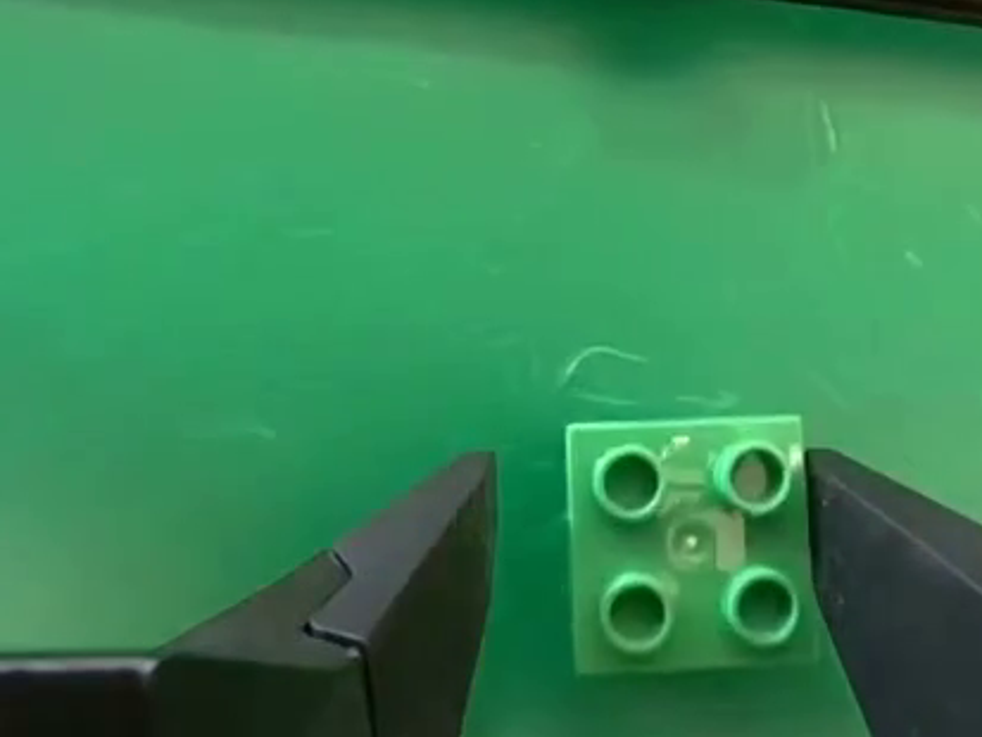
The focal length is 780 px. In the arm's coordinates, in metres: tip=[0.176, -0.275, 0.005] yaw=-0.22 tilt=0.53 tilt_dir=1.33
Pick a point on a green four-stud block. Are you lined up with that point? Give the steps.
Green four-stud block: pixel (688, 543)
Where the gripper would land: (671, 499)
Gap right in the image: about 0.001 m
Gap up in the image: about -0.006 m
Image right, in the arm's axes = (cos(yaw), sin(yaw)) = (cos(-0.22), sin(-0.22)) = (0.976, -0.218)
Image up, in the arm's axes = (-sin(yaw), cos(yaw)) = (0.218, 0.976)
Move = gap right * image right + gap up * image up = 0.001 * (0.976, -0.218) + (-0.006) * (0.218, 0.976) = (0.000, -0.006) m
New position = tip + move = (0.176, -0.275) + (0.000, -0.006) = (0.176, -0.281) m
Distance to move = sqrt(0.000^2 + (-0.006)^2) = 0.006 m
Lined up (within 0.02 m)? 0.006 < 0.02, so yes
